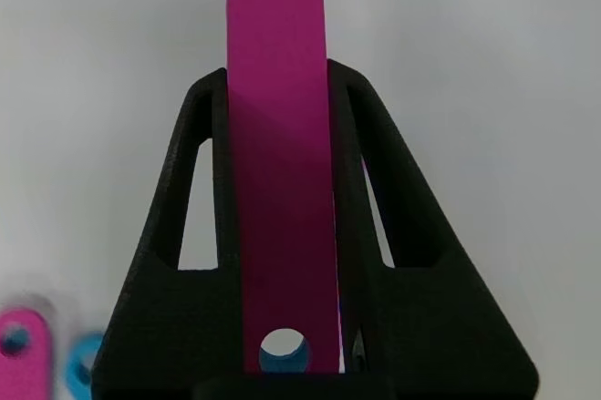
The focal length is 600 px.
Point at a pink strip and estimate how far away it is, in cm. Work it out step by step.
Position in the image: (280, 112)
Endpoints: (228, 77), (326, 73)
Size in the image = √((326 − 228)² + (77 − 73)²) = 98 px
Physical size ≈ 2.0 cm
Depth = focal length × physical size ÷ size in the image = 600 × 2.0 ÷ 98 = 12.2 cm
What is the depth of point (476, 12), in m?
0.226
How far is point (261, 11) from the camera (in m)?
0.125
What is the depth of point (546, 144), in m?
0.217
